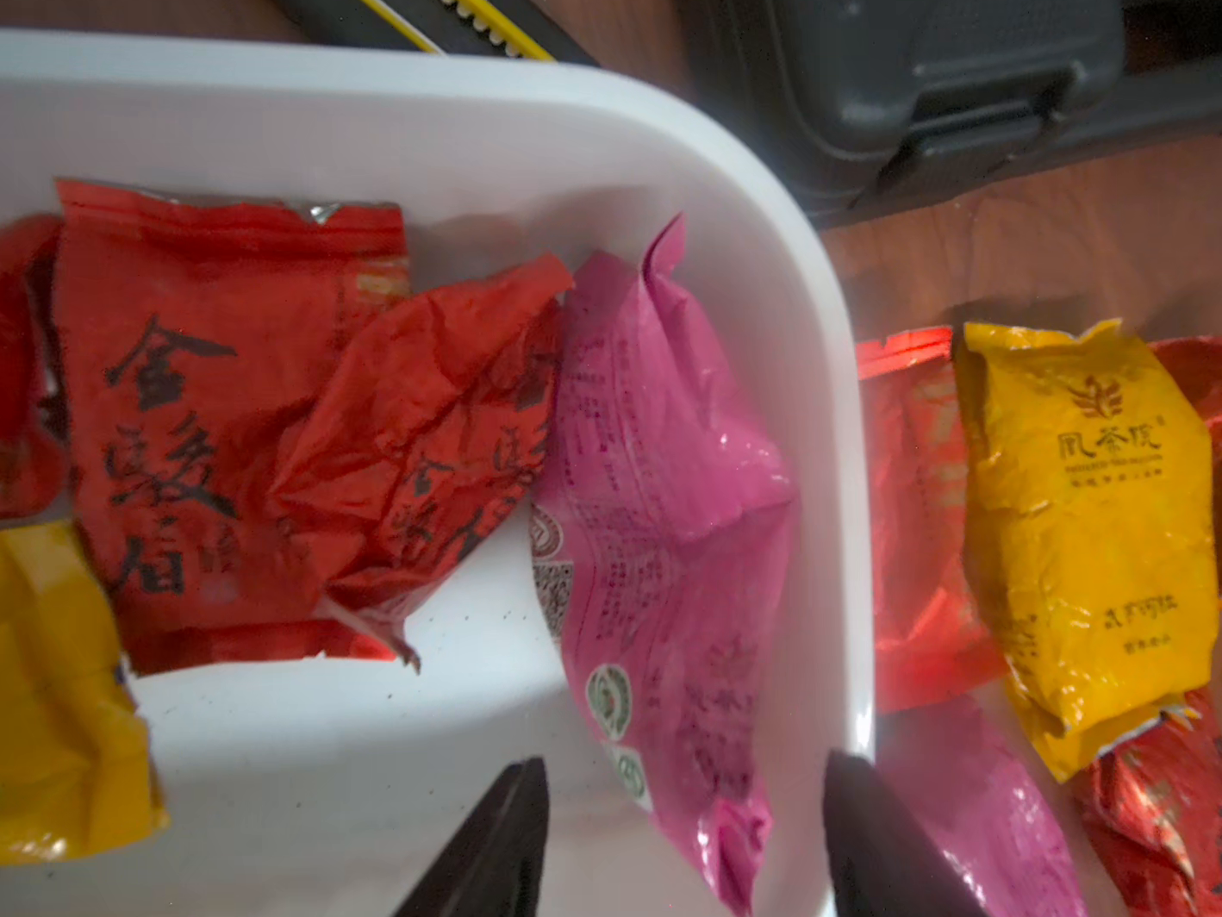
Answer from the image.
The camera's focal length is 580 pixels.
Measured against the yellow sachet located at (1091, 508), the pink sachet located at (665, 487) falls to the left in the image.
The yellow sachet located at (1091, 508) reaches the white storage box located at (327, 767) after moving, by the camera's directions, 20 cm left, 6 cm down and 0 cm forward.
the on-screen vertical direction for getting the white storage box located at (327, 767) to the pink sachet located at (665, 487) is up
